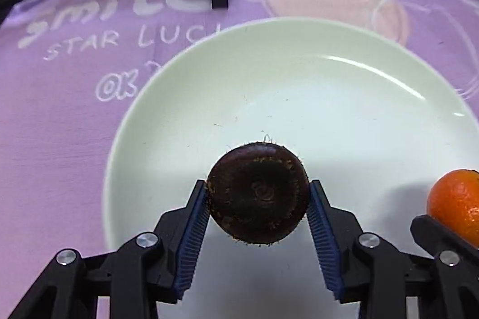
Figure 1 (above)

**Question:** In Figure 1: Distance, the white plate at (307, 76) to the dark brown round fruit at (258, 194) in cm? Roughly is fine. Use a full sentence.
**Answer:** Measured in 3D, the distance from the white plate at (307, 76) to the dark brown round fruit at (258, 194) is 12 centimetres.

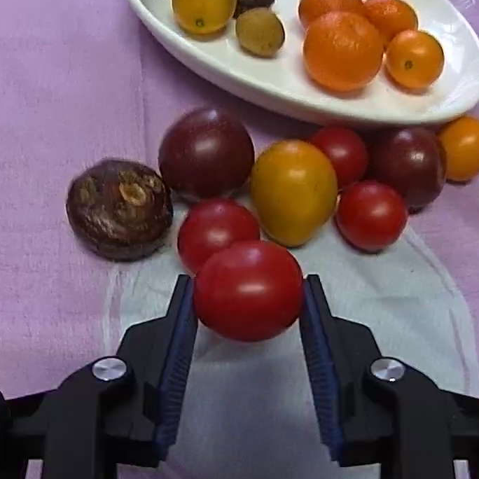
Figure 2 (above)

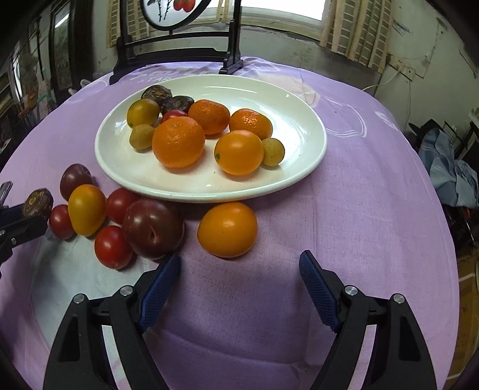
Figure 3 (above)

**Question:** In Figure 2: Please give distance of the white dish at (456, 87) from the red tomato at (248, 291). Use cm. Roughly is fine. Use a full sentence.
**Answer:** The straight-line distance between the white dish at (456, 87) and the red tomato at (248, 291) is 22 centimetres.

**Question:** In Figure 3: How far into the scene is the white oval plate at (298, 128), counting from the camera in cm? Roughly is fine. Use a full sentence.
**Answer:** The white oval plate at (298, 128) is at a depth of 21 centimetres.

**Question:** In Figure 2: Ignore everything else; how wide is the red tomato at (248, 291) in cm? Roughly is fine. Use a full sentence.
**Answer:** The real width of the red tomato at (248, 291) is roughly 3 centimetres.

